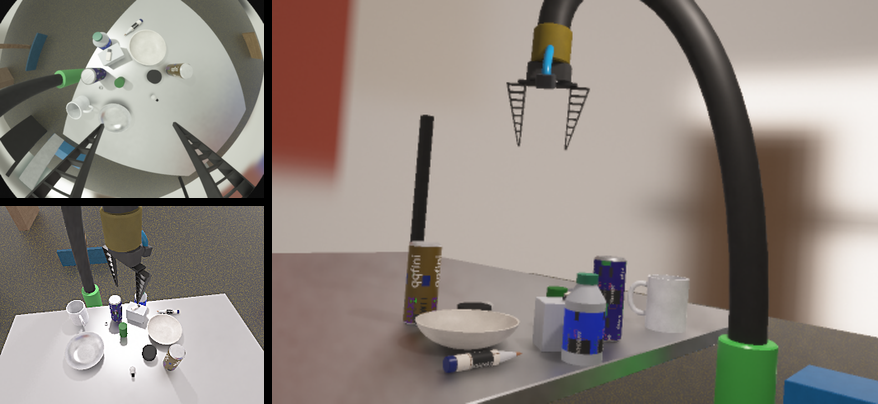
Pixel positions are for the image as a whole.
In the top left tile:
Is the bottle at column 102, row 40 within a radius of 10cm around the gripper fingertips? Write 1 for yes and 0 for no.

0

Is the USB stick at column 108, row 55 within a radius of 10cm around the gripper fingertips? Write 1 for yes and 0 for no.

0

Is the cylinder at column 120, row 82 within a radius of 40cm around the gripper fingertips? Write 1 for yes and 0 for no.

1

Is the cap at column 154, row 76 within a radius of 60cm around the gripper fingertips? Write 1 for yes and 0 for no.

1

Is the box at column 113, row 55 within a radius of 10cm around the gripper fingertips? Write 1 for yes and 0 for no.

0

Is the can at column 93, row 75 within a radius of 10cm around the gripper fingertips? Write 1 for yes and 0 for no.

0

